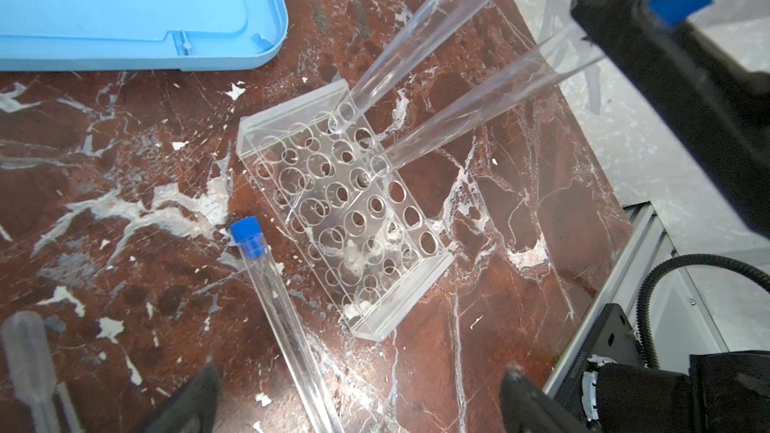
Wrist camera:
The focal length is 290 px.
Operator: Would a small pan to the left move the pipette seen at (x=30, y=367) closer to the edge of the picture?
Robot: no
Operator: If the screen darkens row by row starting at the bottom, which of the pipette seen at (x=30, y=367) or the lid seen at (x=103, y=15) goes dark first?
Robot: the pipette
